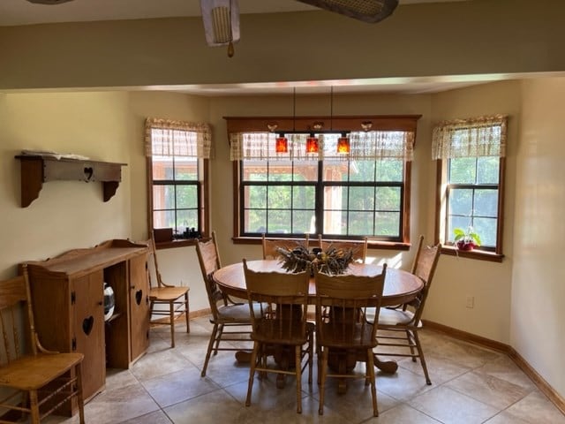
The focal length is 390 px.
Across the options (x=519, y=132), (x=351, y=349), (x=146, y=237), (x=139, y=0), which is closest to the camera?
(x=139, y=0)

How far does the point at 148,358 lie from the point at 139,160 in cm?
185

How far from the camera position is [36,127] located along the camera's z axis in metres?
2.68

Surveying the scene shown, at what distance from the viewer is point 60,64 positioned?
2346mm

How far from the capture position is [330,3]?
49.1 inches

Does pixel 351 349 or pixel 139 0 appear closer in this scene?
pixel 139 0

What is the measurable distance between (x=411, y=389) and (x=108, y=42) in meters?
3.08

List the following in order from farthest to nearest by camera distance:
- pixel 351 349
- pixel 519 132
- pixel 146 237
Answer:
pixel 146 237 > pixel 519 132 > pixel 351 349

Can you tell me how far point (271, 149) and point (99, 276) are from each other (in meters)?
2.22

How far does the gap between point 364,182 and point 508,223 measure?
4.74 feet

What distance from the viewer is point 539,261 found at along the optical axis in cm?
296

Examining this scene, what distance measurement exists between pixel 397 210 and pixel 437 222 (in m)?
0.42

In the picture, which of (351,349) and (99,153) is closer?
(351,349)

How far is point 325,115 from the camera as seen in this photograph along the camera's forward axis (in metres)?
4.16

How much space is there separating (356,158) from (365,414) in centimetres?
250

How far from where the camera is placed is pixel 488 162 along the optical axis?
362 centimetres

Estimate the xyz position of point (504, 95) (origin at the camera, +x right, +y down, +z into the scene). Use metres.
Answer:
(1.97, -1.03, 3.44)

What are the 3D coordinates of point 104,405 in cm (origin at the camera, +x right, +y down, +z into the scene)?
(-120, 130, 261)

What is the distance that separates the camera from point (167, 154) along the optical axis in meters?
3.96

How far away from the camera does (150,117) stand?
12.6 feet

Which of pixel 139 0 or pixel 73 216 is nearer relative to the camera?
pixel 139 0

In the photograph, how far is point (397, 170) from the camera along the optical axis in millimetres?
4184

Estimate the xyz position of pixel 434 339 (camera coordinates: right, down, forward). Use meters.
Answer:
(1.48, 1.24, 3.77)
